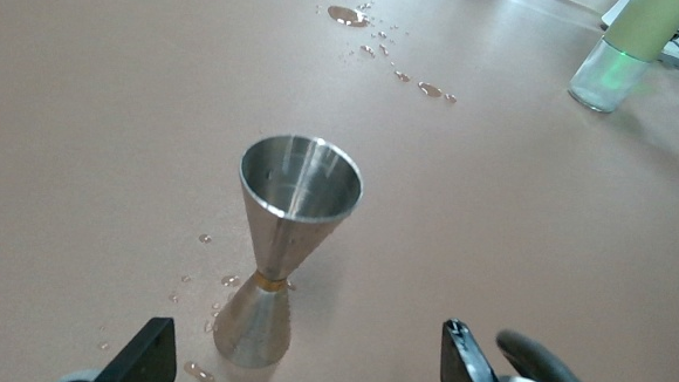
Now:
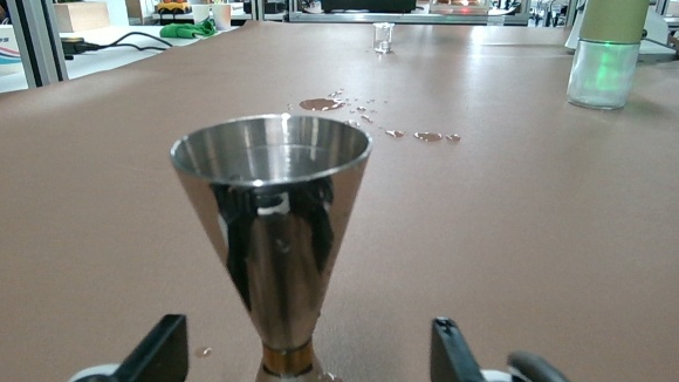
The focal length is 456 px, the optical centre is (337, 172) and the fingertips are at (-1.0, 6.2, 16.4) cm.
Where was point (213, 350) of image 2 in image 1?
[212, 238]
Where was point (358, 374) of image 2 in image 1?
[308, 287]
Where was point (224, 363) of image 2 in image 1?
[219, 249]
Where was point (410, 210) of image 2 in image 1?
[388, 163]
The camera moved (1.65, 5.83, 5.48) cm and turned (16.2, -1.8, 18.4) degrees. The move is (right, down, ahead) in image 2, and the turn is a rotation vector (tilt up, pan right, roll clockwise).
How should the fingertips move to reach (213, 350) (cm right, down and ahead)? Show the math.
Match in image 1: (212, 238)
Lens distortion: small
Corrected for the turn = (212, 238) rotated by (-16.2, 1.8, -18.4) degrees = (267, 415)
Parallax in y = 415 - 350 = 65 px
Pixels from centre = 415 - 172 = 243 px
Depth = (focal length * move down - pixels from centre * move ahead) / parallax = (456 * 5.83 - 243 * 5.48) / 65 = (2658.48 - 1331.64) / 65 = 1326.84 / 65 = 20.4 cm
Right of the camera = (x - centre x) * depth / focal length = (213 - 337) * 20.4 / 456 = -5.5 cm
Down from the camera = (y - centre y) * depth / focal length = (350 - 172) * 20.4 / 456 = 8.0 cm
Offset = (right, down, depth) - fingertips = (-5.5, 8.0, 20.4) - (-1.0, 6.2, 16.4) = (-4.5, 1.8, 4.0) cm
Between the fingers? no
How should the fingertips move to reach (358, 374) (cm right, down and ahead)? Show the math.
Match in image 1: (308, 287)
Lens distortion: small
Corrected for the turn = (308, 287) rotated by (-16.2, 1.8, -18.4) degrees = (384, 438)
Parallax in y = 438 - 374 = 64 px
Pixels from centre = 438 - 172 = 266 px
Depth = (focal length * move down - pixels from centre * move ahead) / parallax = (456 * 5.83 - 266 * 5.48) / 64 = (2658.48 - 1457.68) / 64 = 1200.8 / 64 = 18.8 cm
Right of the camera = (x - centre x) * depth / focal length = (358 - 337) * 18.8 / 456 = 0.9 cm
Down from the camera = (y - centre y) * depth / focal length = (374 - 172) * 18.8 / 456 = 8.3 cm
Offset = (right, down, depth) - fingertips = (0.9, 8.3, 18.8) - (-1.0, 6.2, 16.4) = (1.9, 2.1, 2.4) cm
Between the fingers? no
